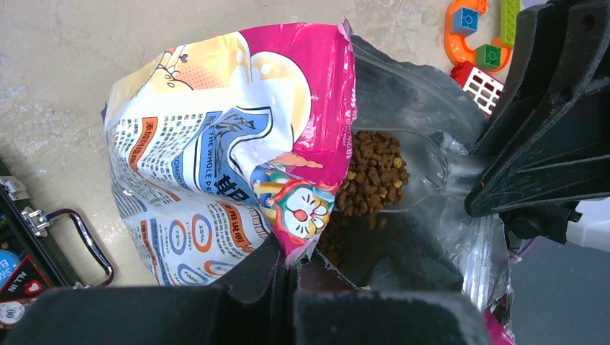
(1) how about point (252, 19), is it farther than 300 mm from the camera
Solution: yep
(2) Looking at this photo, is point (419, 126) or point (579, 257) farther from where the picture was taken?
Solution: point (579, 257)
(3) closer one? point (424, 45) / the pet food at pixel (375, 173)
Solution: the pet food at pixel (375, 173)
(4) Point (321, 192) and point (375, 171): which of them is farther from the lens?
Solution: point (375, 171)
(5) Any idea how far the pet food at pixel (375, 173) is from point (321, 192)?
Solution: around 96 mm
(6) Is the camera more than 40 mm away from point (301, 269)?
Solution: yep
